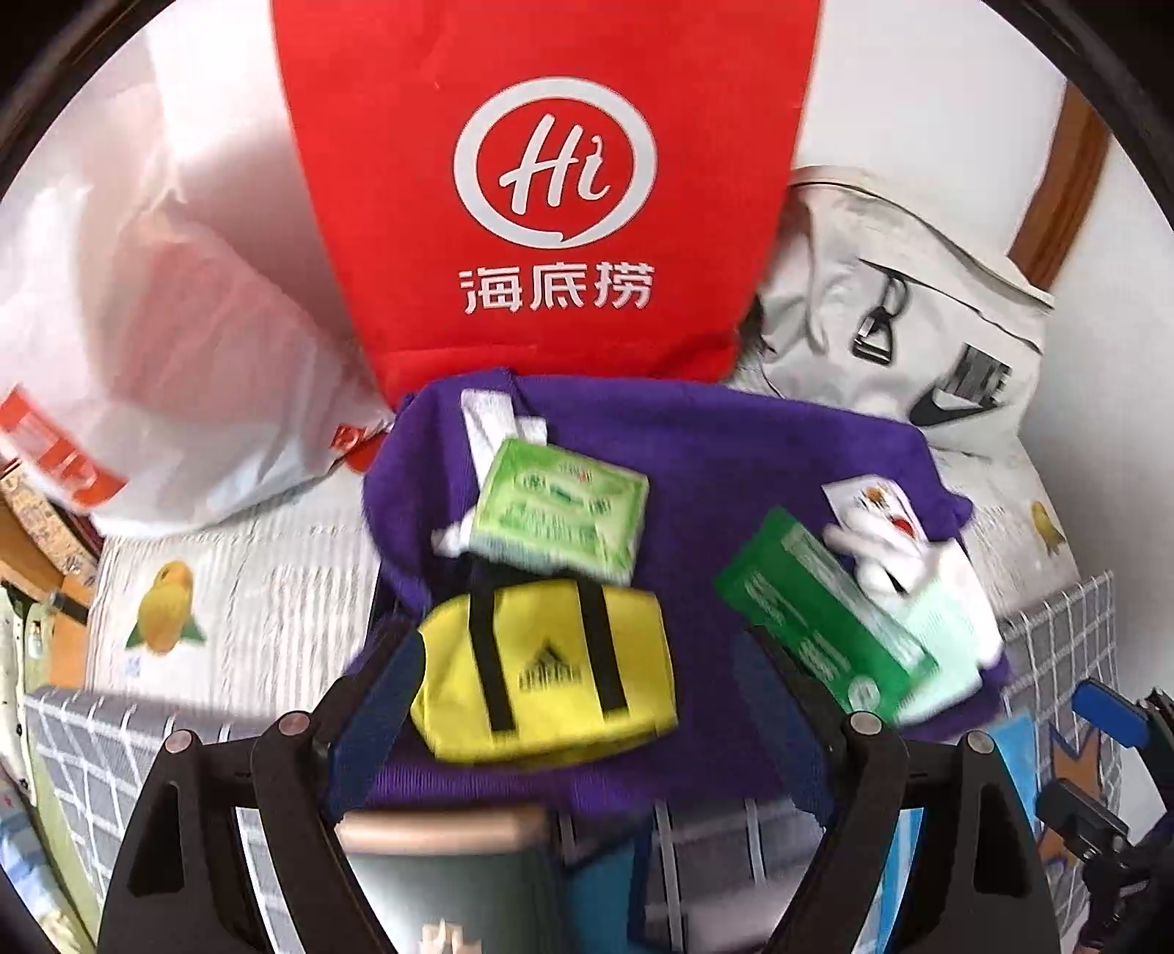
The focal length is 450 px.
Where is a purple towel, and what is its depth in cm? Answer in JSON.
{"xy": [705, 456], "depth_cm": 26.1}
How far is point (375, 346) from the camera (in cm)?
22.7
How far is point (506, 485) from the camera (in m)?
0.20
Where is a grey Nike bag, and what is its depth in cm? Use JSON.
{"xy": [925, 323], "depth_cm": 21.4}
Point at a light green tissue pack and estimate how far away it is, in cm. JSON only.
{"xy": [562, 514], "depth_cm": 19.6}
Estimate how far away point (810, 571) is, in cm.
20.3
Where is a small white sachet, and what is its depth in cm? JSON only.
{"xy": [874, 503], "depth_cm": 24.6}
